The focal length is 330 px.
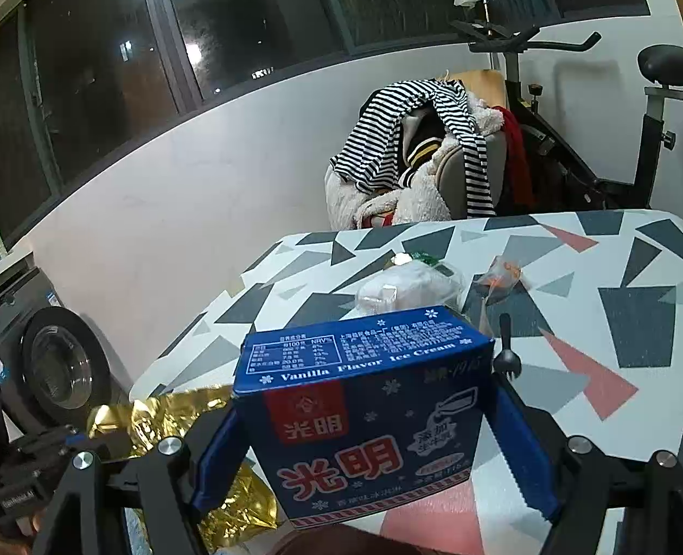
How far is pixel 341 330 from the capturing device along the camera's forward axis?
118 millimetres

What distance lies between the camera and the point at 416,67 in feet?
4.00

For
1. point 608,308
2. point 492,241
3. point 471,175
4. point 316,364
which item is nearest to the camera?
point 316,364

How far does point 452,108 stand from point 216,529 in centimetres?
99.4

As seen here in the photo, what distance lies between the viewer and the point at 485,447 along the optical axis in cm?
23.1

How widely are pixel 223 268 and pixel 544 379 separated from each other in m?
1.24

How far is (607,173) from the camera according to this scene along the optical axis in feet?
3.12

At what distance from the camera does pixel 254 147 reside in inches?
46.27

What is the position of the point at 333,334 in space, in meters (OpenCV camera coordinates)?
(-0.003, 0.020, 0.116)

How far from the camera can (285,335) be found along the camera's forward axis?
11.9 centimetres

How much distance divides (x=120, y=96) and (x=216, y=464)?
1.57 meters

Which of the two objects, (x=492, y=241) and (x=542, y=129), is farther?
(x=542, y=129)

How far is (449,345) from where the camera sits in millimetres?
97

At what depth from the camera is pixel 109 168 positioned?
40.23 inches

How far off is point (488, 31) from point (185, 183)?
1296 mm

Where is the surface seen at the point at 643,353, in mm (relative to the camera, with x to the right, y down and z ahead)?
(294, 73, 221)

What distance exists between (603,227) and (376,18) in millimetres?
1506

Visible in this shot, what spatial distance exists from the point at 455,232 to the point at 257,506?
559 millimetres

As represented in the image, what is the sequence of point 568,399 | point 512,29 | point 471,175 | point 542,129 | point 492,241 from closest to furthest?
point 568,399
point 492,241
point 471,175
point 542,129
point 512,29

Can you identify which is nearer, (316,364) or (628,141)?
(316,364)

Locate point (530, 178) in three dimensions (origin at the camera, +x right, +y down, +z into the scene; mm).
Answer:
(585, -320, 900)

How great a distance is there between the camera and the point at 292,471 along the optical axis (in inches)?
3.82

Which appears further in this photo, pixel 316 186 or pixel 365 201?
pixel 316 186
